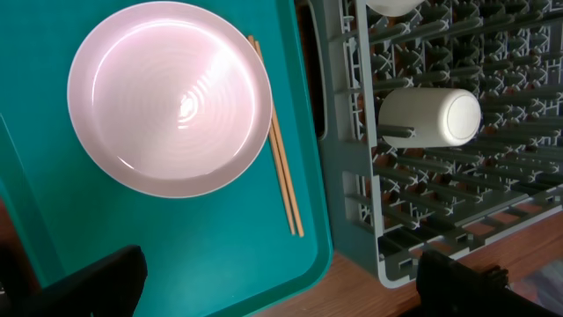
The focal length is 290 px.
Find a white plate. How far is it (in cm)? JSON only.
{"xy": [169, 92], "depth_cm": 28.6}
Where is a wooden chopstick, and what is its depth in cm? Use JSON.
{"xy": [280, 158], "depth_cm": 34.1}
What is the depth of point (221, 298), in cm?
34.2
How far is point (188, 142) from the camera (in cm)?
29.9
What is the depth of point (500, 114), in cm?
43.3
